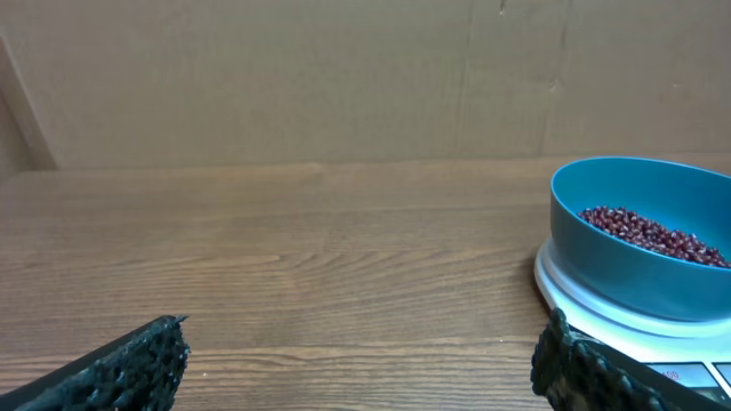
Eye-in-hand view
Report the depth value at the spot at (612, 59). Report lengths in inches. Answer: Roughly 21.6in.
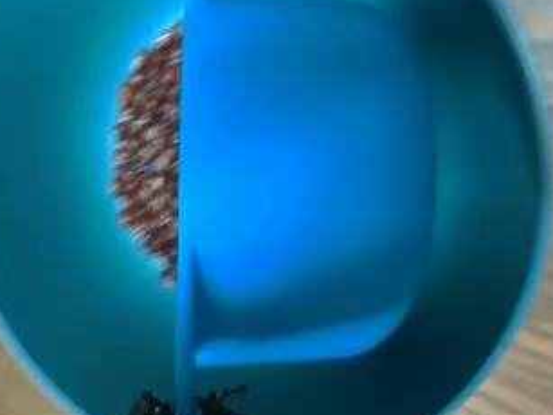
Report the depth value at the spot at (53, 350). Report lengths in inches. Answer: Roughly 7.2in.
